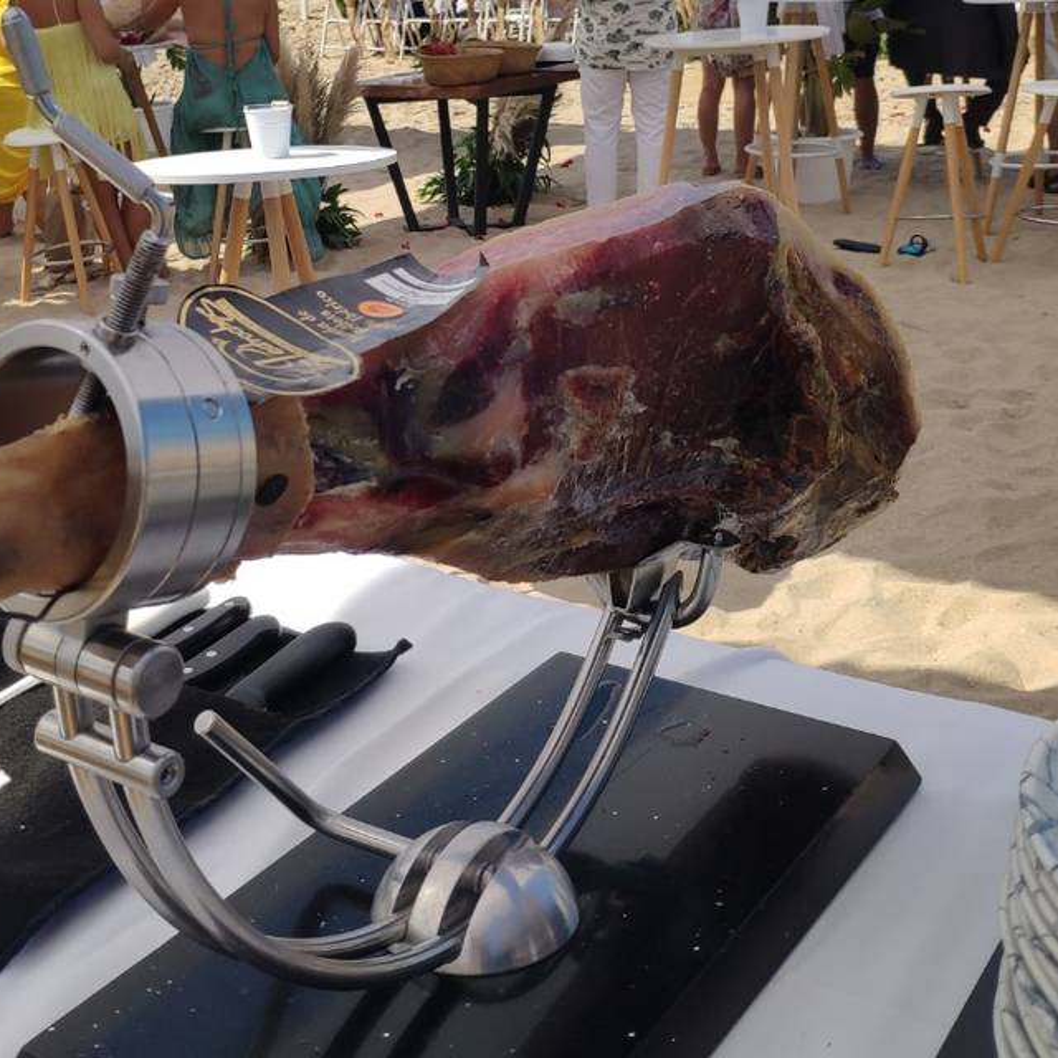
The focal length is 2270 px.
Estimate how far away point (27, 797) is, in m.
1.543
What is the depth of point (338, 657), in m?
1.710
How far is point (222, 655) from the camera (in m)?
1.719
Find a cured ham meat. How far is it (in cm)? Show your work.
Location: (620, 399)
Endpoints: (318, 463), (898, 339)
Span in pixels = √((898 − 318)² + (463 − 339)²) = 593 px
True span ≈ 35.2 cm
Depth = focal length × true span ÷ span in pixels = 2270 × 35.2 ÷ 593 = 134.7 cm
